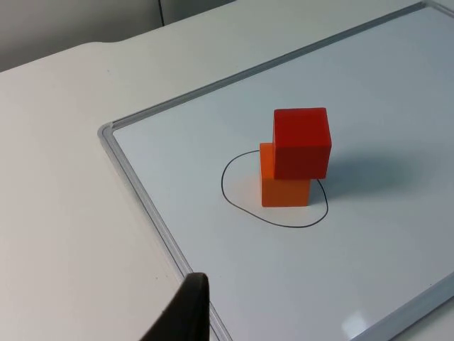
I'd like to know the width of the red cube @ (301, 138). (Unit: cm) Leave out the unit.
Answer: 5.1
